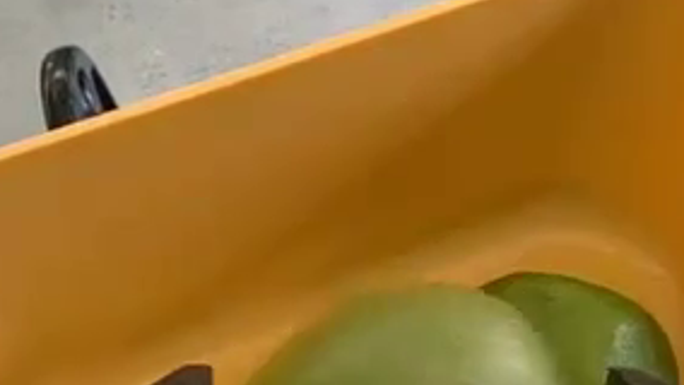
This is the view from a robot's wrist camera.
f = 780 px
**Estimate the distance from the camera to the spot at pixel (598, 157). Reply in plain English.**
The distance between the lens and the spot at pixel (598, 157) is 19.8 centimeters.

**Depth-wise, the spot at pixel (519, 215) or the spot at pixel (311, 1): which comes first? Reply in plain English.**
Looking at the spot at pixel (519, 215) and the spot at pixel (311, 1), what sits nearer the lens is the spot at pixel (519, 215).

**How far does the spot at pixel (128, 150) sit from the spot at pixel (138, 350)? Reply in plain English.**
The real-world distance between the spot at pixel (138, 350) and the spot at pixel (128, 150) is approximately 6.5 centimeters.

**How far from the camera would you say the spot at pixel (37, 333) is? Reply in plain English.**
Seen from the camera, the spot at pixel (37, 333) lies at a depth of 18.3 centimeters.

**Which of these is closer to the viewer: the spot at pixel (128, 25) or the spot at pixel (128, 150)? Reply in plain English.**
Checking the spot at pixel (128, 25) against the spot at pixel (128, 150), the one with less depth is the spot at pixel (128, 150).

**At what distance from the camera does the spot at pixel (138, 350) appear? Reply in plain English.**
In this image, the depth of the spot at pixel (138, 350) is roughly 19.8 centimeters.

**What is the true 3D distance from the spot at pixel (37, 333) to the spot at pixel (128, 25)? Reply in plain English.**
Between the spot at pixel (37, 333) and the spot at pixel (128, 25), the distance is 136.7 centimeters.

